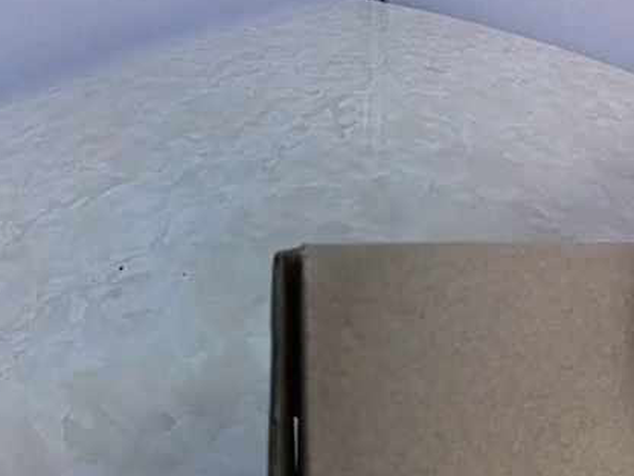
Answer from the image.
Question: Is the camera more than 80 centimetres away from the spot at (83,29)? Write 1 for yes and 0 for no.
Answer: 0

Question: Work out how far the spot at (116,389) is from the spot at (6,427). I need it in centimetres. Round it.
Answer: 4 centimetres

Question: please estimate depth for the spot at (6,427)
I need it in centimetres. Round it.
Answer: 16 centimetres

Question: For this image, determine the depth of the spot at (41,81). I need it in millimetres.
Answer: 450 millimetres

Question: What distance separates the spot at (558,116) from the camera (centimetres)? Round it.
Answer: 35 centimetres

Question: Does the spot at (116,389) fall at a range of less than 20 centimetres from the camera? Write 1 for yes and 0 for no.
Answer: 1

